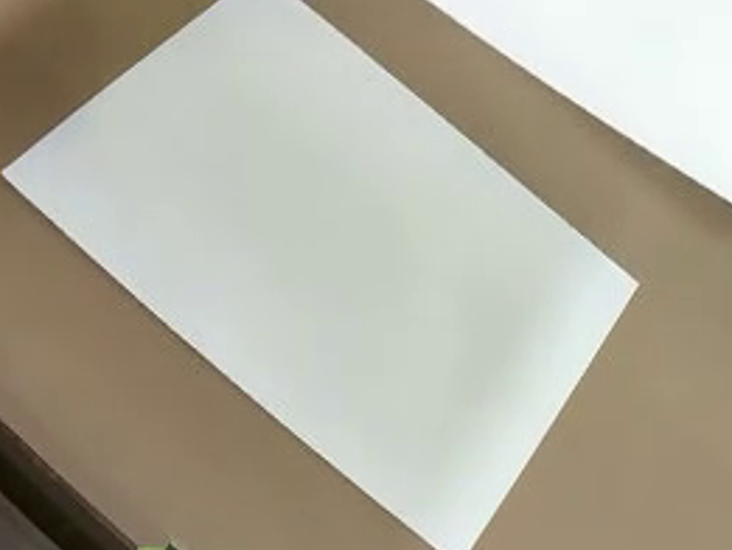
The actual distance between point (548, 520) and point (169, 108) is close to 29.3 centimeters.
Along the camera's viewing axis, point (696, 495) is 54.1 centimeters out.
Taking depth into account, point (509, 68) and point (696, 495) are 28.5 centimeters apart.
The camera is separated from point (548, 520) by 50.4 centimeters.
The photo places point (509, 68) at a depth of 62.7 centimeters.
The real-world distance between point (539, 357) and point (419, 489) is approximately 10.7 centimeters.
